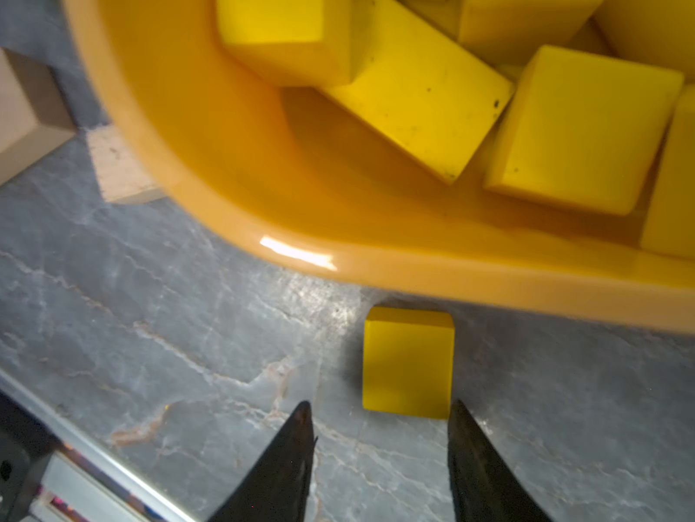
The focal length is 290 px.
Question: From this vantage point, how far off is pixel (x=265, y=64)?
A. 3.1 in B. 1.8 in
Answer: A.

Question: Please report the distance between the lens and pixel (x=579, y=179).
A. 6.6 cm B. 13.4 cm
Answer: A.

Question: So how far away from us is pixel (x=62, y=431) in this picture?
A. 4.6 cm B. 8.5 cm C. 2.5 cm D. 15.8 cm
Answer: D.

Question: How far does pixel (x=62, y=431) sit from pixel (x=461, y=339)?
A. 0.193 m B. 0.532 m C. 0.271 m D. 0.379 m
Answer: A.

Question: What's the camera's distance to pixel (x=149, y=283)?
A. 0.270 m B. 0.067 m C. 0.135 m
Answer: C.

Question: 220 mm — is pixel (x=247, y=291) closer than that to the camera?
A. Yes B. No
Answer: A.

